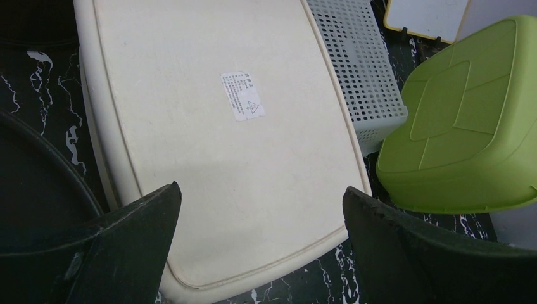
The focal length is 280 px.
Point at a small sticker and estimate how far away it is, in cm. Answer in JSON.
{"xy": [237, 82], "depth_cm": 25.5}
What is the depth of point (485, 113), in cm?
38.6
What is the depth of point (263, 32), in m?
0.282
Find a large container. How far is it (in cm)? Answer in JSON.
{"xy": [217, 107], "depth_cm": 24.0}
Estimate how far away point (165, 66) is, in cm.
22.8
